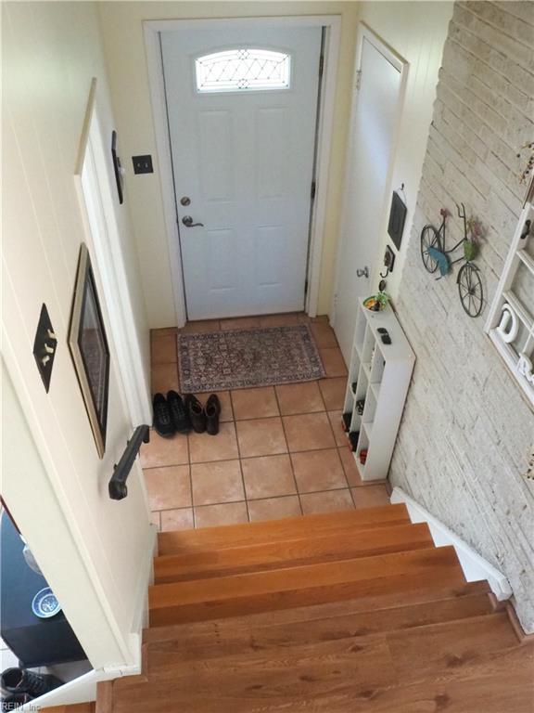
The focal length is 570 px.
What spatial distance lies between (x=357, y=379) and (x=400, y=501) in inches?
30.4

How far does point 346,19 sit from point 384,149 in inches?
34.2

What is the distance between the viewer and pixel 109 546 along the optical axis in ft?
5.82

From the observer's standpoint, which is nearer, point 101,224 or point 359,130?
point 101,224

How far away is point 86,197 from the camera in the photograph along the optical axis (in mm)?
2557

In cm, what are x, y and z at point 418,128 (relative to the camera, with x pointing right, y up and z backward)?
(70, 105, -265)

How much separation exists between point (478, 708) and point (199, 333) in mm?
3135

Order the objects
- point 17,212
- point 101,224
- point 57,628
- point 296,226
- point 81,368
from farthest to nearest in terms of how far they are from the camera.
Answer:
1. point 296,226
2. point 101,224
3. point 57,628
4. point 81,368
5. point 17,212

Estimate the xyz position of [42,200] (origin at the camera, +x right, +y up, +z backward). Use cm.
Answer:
(-54, 37, -137)

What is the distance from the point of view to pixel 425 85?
8.29 feet

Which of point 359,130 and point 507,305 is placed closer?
point 507,305

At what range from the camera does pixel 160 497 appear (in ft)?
10.9

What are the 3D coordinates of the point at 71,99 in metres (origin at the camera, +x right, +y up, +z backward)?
(-0.66, 0.87, -1.94)

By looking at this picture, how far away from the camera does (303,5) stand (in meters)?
3.21

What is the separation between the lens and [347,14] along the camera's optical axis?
3.28 m

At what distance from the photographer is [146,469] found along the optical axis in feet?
11.3

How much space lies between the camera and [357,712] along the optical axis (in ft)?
5.92

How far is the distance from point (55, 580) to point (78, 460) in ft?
1.06

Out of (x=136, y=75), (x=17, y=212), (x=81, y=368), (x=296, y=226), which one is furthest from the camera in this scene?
(x=296, y=226)

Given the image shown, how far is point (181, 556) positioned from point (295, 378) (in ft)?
5.67

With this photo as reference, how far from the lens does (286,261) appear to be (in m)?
4.32

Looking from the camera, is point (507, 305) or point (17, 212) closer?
point (17, 212)

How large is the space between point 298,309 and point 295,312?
0.12ft
